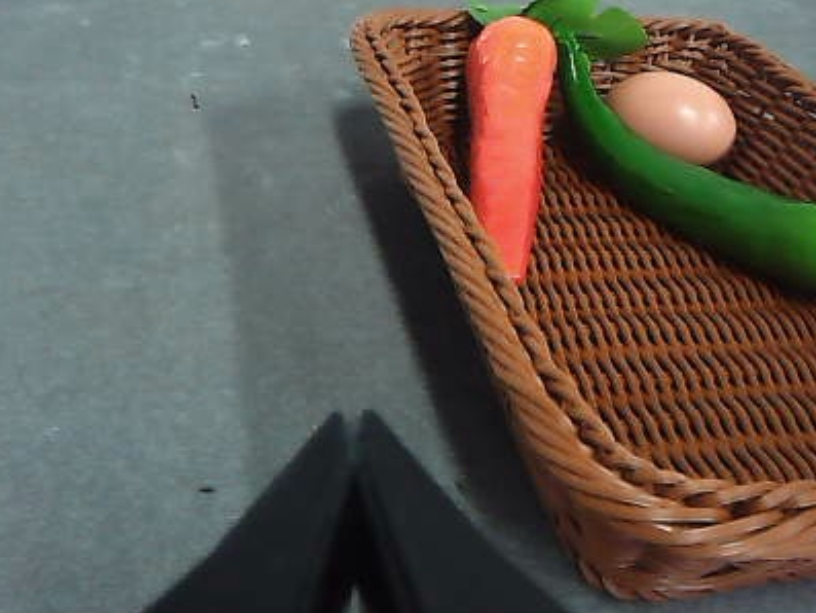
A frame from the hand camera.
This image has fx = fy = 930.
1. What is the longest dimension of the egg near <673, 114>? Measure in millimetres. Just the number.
54
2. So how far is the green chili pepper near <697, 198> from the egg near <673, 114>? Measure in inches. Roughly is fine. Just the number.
2
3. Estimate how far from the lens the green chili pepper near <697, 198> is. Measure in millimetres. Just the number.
372
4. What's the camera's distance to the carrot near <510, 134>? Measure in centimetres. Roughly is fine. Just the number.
37
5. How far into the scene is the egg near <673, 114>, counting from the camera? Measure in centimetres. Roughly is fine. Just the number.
41
